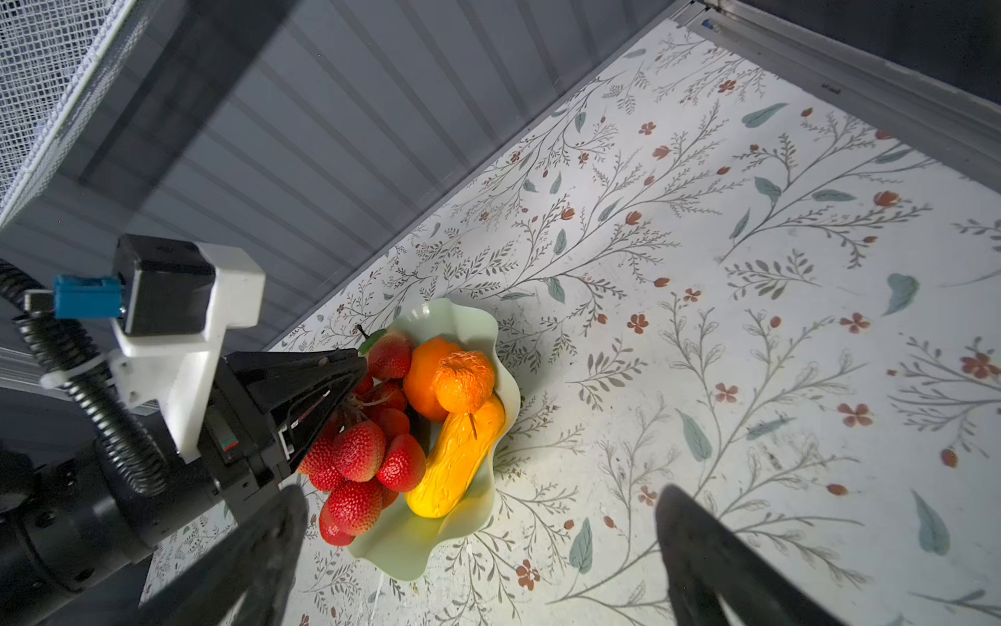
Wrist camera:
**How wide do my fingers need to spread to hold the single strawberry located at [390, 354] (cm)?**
4

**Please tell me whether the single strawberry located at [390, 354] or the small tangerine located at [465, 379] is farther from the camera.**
single strawberry

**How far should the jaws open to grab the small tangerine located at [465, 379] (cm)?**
5

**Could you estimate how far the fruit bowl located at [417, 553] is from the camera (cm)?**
27

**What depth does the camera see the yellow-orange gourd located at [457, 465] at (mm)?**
294

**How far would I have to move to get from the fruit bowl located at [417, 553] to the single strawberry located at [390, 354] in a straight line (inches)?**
6

